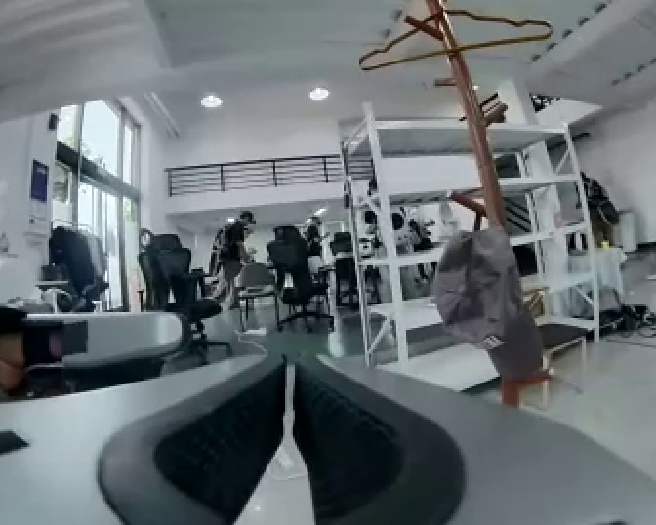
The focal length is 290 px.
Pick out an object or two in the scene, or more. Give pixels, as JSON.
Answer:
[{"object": "rack", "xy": [463, 139]}]

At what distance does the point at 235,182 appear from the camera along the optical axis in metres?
5.676

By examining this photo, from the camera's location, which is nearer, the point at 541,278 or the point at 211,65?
the point at 211,65

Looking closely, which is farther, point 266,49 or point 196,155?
point 196,155

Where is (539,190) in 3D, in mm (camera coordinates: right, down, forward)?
(2141, -647, 2594)

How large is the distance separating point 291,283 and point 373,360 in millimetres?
1422

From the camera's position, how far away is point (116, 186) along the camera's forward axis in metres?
4.826

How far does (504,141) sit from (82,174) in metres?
5.818

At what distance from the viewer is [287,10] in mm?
1690

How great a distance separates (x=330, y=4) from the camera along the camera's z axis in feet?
5.560

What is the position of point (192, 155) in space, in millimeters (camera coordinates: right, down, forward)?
(-2872, -2228, 5527)

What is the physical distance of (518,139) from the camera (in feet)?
7.288

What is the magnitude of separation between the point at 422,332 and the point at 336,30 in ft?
9.405

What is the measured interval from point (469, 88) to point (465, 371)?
1991 mm

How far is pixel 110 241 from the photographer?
15.815 ft

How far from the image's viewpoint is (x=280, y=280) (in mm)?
3439

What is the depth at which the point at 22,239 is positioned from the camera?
2.205m

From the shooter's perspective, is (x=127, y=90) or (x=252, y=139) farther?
(x=252, y=139)
